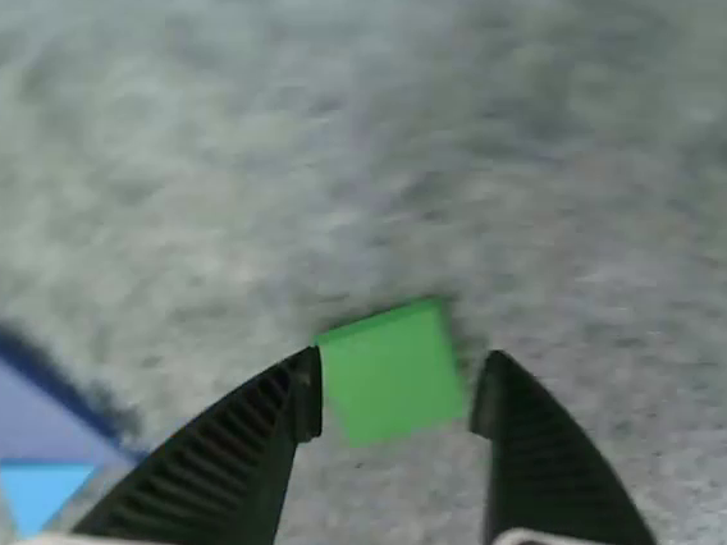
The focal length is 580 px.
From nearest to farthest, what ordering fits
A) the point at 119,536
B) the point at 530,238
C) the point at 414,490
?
the point at 119,536 < the point at 530,238 < the point at 414,490

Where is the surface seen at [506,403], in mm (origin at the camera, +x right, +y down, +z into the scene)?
(26, 24, 108)

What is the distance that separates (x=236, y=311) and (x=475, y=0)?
0.315 ft

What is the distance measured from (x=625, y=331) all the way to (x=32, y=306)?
6.33 inches

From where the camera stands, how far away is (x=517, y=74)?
0.425 ft

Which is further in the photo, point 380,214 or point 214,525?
point 380,214

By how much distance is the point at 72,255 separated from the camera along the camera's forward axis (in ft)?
0.50

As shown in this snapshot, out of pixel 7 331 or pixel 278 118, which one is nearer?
pixel 278 118

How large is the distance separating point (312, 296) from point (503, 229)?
0.05 m

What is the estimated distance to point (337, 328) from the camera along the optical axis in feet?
0.52

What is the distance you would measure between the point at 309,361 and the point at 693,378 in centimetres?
11.2

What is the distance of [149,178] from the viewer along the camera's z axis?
142 mm

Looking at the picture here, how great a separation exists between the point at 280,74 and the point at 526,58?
0.178ft

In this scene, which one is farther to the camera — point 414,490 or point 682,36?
point 414,490

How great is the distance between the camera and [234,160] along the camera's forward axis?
0.461ft

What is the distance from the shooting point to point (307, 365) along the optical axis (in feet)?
0.39

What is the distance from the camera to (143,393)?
0.556ft

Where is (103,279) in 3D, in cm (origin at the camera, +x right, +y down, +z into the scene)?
(-7.0, 0.2, 15.4)

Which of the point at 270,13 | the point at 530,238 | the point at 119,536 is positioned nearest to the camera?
the point at 119,536

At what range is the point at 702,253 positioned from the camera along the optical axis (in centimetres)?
14.7

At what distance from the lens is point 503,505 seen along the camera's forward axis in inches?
3.31

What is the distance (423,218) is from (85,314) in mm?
96

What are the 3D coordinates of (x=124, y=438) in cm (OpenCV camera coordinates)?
(-7.2, 5.0, 17.5)
